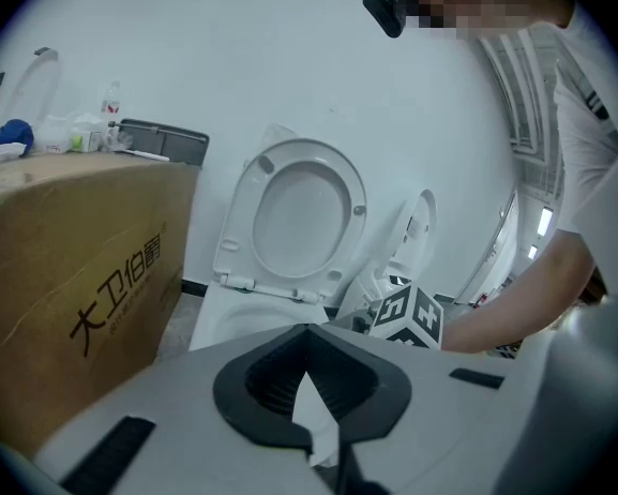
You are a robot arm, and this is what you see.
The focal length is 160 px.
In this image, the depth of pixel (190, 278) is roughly 68.9 cm.
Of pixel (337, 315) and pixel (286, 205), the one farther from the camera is pixel (337, 315).
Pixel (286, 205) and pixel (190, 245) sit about 54.3 cm from each other.
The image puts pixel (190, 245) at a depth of 62.3 cm.
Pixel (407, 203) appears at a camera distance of 78.2 cm.
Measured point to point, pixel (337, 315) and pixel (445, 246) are 115.1 cm apart.
